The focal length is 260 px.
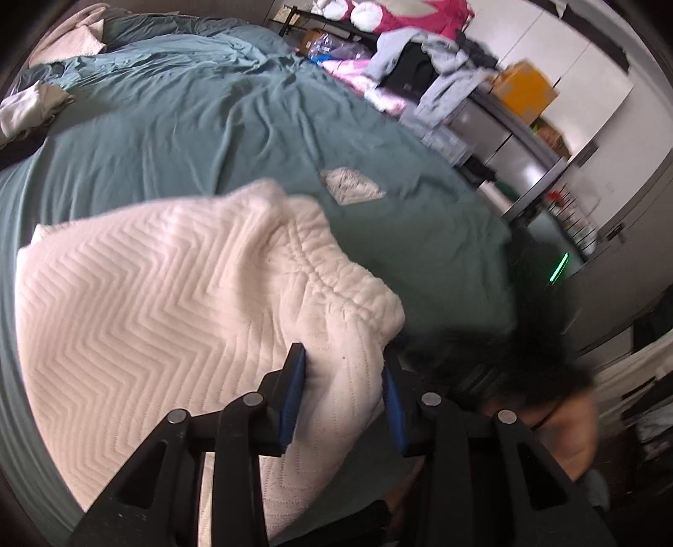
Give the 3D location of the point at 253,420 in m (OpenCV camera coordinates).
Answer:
(-0.027, 0.044, 0.069)

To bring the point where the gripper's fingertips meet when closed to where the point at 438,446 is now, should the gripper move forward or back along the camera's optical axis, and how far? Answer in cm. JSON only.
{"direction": "back", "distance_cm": 7.5}

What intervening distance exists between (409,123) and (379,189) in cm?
51.1

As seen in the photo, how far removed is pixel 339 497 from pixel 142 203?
1.202ft

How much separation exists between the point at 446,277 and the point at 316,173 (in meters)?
0.243

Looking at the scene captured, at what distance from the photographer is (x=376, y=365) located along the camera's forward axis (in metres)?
0.110

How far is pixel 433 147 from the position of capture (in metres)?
0.710

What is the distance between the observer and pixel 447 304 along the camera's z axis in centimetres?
32.2

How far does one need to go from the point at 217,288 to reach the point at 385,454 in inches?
8.58

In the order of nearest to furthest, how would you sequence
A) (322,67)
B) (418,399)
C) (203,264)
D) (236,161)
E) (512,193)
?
1. (418,399)
2. (203,264)
3. (236,161)
4. (512,193)
5. (322,67)

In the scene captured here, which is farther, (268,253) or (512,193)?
(512,193)

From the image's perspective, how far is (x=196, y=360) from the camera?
0.129 m

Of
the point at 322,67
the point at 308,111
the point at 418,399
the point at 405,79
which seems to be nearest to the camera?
the point at 418,399

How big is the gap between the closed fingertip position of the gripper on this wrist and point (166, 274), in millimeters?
127

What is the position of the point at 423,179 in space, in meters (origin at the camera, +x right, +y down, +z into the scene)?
(0.170, -0.208, 0.475)

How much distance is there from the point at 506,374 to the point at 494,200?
0.797 meters

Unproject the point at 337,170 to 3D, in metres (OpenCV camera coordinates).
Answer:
(-0.004, -0.175, 0.378)

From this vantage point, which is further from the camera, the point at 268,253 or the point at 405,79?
the point at 405,79

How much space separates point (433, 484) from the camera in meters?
0.044

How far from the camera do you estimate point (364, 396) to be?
104 millimetres

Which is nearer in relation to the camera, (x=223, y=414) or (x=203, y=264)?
(x=223, y=414)

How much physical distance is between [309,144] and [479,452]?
455 mm

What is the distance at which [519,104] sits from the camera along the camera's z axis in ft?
1.456

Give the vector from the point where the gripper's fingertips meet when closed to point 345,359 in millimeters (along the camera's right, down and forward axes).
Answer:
(3, 0, -18)

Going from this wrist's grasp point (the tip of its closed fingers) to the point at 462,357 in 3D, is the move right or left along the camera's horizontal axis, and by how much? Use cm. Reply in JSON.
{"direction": "right", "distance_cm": 7.0}

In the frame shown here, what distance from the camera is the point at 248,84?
18.32 inches

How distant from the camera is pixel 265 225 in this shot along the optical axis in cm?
16.0
